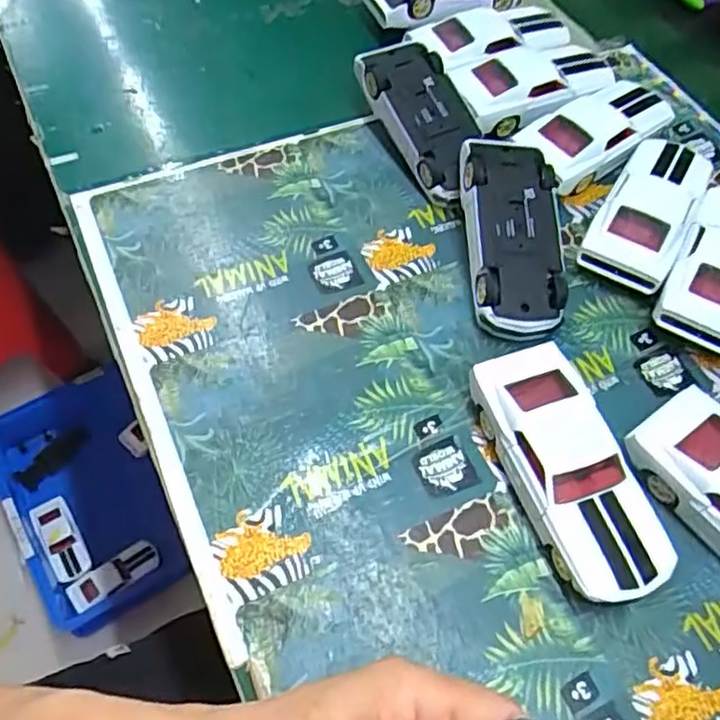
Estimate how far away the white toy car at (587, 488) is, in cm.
33.2
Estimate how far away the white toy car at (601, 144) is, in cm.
46.6
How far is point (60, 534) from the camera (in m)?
1.016
